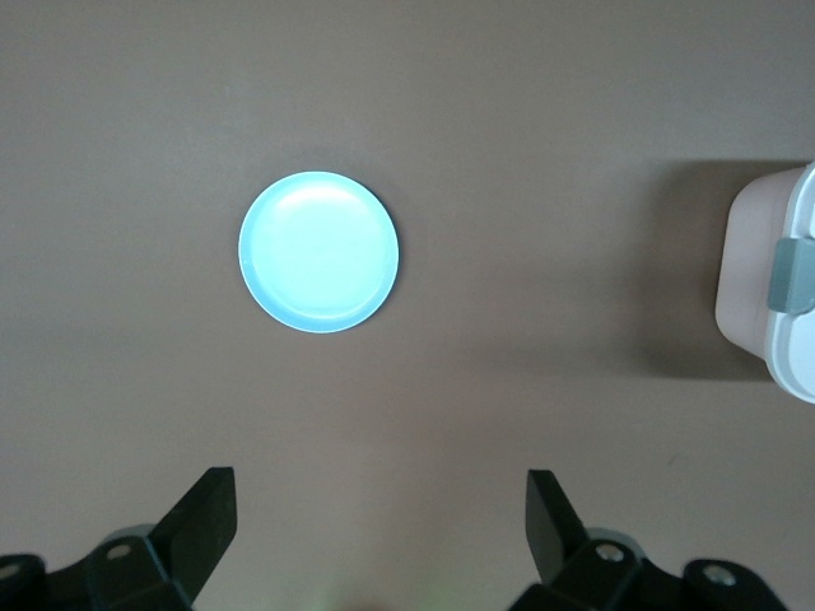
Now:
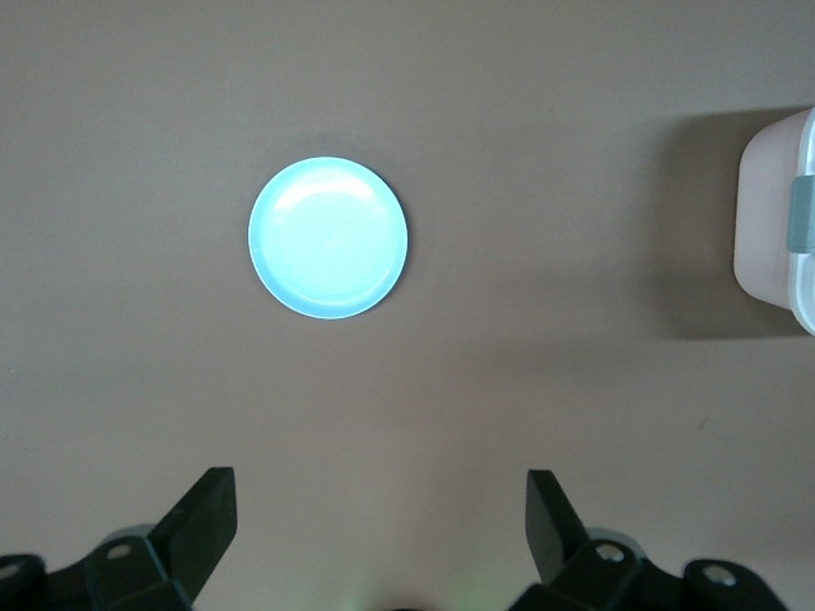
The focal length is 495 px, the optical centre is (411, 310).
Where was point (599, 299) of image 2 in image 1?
[583, 332]
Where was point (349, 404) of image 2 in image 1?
[329, 416]
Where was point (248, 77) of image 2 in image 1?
[250, 83]
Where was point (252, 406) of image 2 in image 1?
[232, 412]
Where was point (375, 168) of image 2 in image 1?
[371, 186]
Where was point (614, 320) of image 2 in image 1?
[596, 352]
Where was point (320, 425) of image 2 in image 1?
[299, 435]
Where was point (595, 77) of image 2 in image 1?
[596, 113]
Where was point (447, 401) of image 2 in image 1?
[427, 420]
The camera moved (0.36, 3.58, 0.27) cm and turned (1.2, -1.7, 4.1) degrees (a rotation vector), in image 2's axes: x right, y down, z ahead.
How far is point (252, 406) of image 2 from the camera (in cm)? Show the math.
In image 1: (232, 412)
Lens distortion: small
Corrected for the turn = (232, 412) rotated by (-1.2, 1.7, -4.1) degrees = (256, 434)
Shift in y = 434 - 406 = 28 px
Pixels from centre = 434 - 310 = 124 px
Depth = (focal length * move down - pixels from centre * move ahead) / shift = (495 * 3.58 - 124 * 0.27) / 28 = (1772.1 - 33.48) / 28 = 1738.62 / 28 = 62.1 cm
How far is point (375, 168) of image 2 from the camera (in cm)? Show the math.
In image 1: (371, 186)
Lens distortion: small
Corrected for the turn = (371, 186) rotated by (-1.2, 1.7, -4.1) degrees = (378, 200)
Shift in y = 200 - 168 = 32 px
Pixels from centre = 200 - 310 = -110 px
Depth = (focal length * move down - pixels from centre * move ahead) / shift = (495 * 3.58 - (-110) * 0.27) / 32 = (1772.1 - (-29.7)) / 32 = 1801.8 / 32 = 56.3 cm
